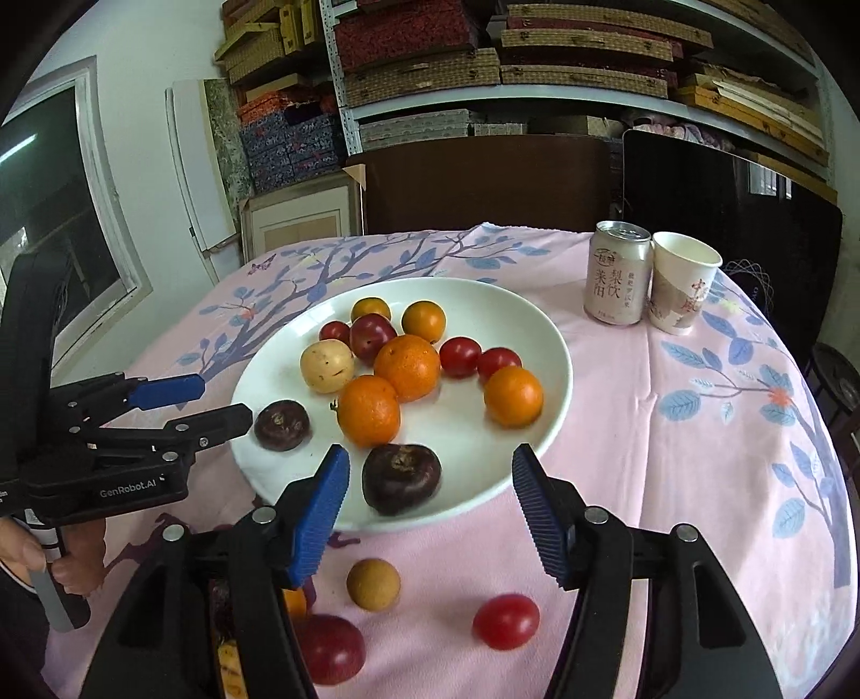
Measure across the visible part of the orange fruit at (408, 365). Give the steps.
True span ≈ 4.4 cm
Opposite edges: (387, 343), (432, 390)
Span in the image = √((432 − 387)² + (390 − 343)²) = 65 px
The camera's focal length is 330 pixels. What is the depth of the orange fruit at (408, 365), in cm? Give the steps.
Distance = focal length × true span / span in the image = 330 × 4.4 / 65 = 22.3 cm
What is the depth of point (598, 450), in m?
0.190
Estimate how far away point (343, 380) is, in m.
0.243
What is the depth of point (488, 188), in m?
0.933
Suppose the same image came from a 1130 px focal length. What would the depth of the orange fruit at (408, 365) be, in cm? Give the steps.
Distance = focal length × true span / span in the image = 1130 × 4.4 / 65 = 76.5 cm
